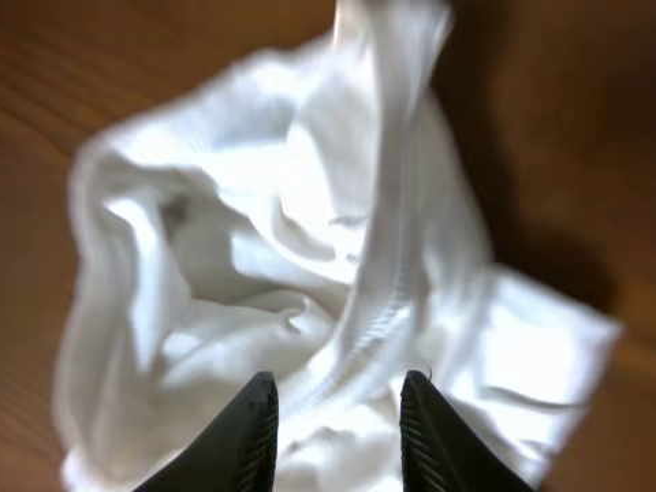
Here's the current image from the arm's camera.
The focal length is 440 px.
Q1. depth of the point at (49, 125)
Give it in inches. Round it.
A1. 11in

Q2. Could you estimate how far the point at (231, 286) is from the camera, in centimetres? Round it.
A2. 20cm

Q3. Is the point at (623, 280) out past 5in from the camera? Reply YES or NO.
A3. YES

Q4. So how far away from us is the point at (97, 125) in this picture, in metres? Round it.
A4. 0.26m

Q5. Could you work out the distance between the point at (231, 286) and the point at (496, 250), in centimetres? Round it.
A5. 12cm

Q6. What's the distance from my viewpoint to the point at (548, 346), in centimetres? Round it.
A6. 17cm

